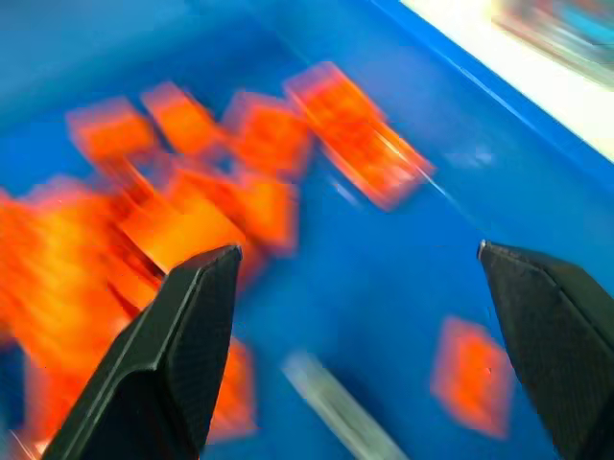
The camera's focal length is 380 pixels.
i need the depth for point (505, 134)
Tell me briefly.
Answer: Its depth is about 15.0 centimeters.
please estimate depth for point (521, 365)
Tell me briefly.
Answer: 8.1 centimeters.
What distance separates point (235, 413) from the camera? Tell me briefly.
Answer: Approximately 13.5 centimeters.
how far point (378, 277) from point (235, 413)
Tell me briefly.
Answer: Just about 7.9 centimeters.
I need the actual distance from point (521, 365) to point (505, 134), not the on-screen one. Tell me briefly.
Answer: 10.2 centimeters
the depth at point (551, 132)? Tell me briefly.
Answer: 13.9 centimeters or so.
